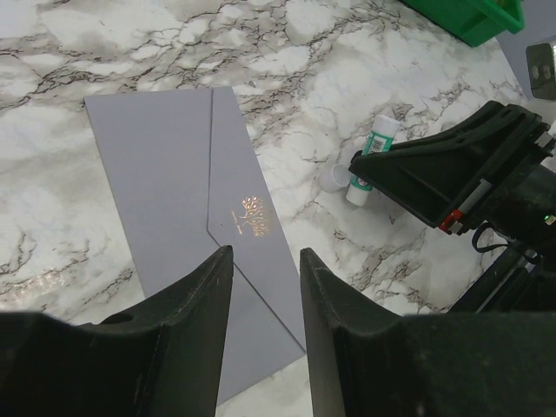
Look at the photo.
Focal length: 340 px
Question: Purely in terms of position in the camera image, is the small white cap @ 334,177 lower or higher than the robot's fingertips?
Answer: higher

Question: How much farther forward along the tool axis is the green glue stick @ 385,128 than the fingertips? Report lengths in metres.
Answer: 0.139 metres

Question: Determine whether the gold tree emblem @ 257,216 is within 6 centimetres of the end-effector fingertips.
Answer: no

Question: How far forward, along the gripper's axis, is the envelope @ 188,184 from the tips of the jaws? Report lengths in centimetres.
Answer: 9.0 centimetres

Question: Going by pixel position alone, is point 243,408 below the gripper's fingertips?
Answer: yes

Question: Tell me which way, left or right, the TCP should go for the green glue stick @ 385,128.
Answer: right

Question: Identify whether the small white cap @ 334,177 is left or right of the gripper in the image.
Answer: right

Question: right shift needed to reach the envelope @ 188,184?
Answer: no

